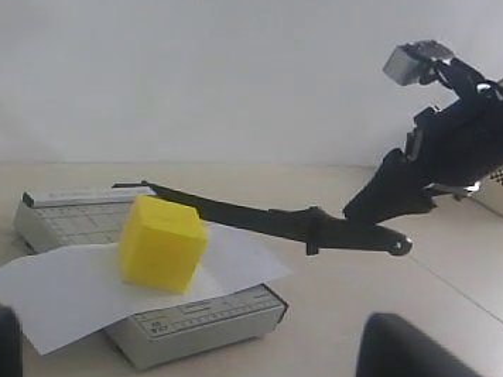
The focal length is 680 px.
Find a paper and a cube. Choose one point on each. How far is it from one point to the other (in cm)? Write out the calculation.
Paper: at (67, 294), depth: about 57.4 cm
Cube: at (164, 232), depth: about 59.2 cm
Difference in the image plane: about 9.6 cm
Depth difference = 59.2 - 57.4 = 1.8 cm
Straight-line distance = sqrt(difference in the image plane^2 + depth difference^2) = sqrt(9.6^2 + 1.8^2) = 9.8 cm
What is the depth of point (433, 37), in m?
1.234
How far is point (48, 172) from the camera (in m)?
0.832
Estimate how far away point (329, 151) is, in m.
1.245
